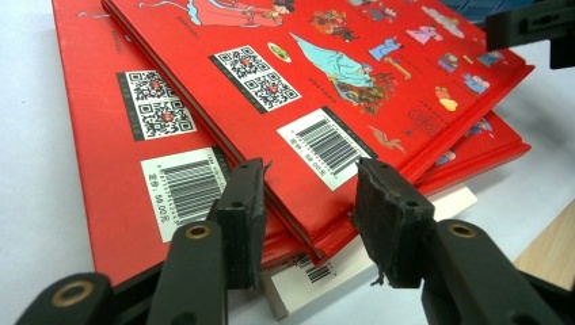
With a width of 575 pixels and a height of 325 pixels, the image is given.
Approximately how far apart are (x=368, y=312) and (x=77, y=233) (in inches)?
4.93

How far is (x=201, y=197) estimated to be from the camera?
0.093 metres

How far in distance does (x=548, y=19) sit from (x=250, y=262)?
0.784 ft

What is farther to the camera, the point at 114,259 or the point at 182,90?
the point at 182,90

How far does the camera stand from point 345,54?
0.622 ft

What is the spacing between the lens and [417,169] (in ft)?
0.417

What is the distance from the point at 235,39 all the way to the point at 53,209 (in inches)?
4.71

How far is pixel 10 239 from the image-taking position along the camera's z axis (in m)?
0.107

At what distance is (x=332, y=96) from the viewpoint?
6.28 inches

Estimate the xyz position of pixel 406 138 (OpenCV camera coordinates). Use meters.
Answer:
(0.061, -0.012, 0.152)

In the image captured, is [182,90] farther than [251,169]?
Yes

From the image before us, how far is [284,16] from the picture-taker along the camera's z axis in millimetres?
195

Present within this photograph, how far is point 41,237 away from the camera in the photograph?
11.0cm

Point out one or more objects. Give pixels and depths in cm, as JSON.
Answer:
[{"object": "slim white-edged book", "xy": [453, 203], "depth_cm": 16.1}]

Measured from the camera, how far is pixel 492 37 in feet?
0.651

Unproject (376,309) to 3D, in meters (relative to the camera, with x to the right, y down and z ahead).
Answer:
(0.040, 0.066, 0.132)

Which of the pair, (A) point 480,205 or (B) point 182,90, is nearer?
(B) point 182,90

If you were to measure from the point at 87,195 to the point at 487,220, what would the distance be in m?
0.215
